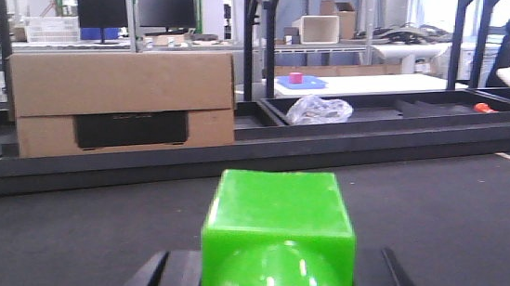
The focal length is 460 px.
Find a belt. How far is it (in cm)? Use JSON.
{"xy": [73, 235], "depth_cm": 79.0}
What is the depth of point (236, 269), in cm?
8.8
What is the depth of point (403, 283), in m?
0.098
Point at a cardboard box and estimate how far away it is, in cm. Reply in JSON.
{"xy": [120, 99], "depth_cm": 96.8}
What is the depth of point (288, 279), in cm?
8.4
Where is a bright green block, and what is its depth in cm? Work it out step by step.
Pixel: (277, 215)
Edge pixels: (202, 280), (352, 283)
Size in pixels = √((352 − 202)² + (283 − 280)²) = 150 px
Real size ≈ 3.0 cm
Distance = focal length × real size ÷ size in pixels = 460 × 3.0 ÷ 150 = 9.2 cm
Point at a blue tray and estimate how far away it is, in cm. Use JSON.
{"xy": [300, 83], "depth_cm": 239.6}
